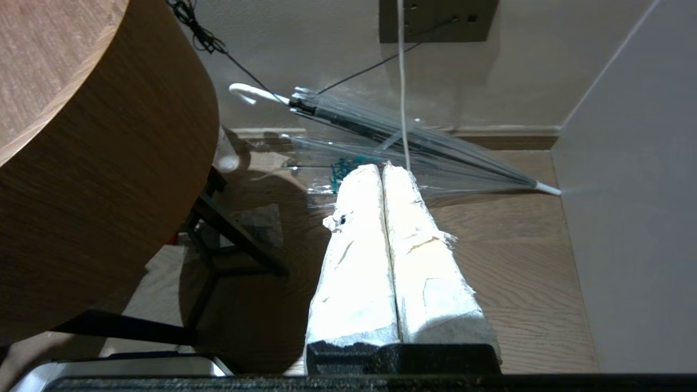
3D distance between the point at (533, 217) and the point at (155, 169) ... 71.7 cm
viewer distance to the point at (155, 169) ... 28.7 cm
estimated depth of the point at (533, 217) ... 74.1 cm
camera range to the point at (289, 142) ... 83.7 cm
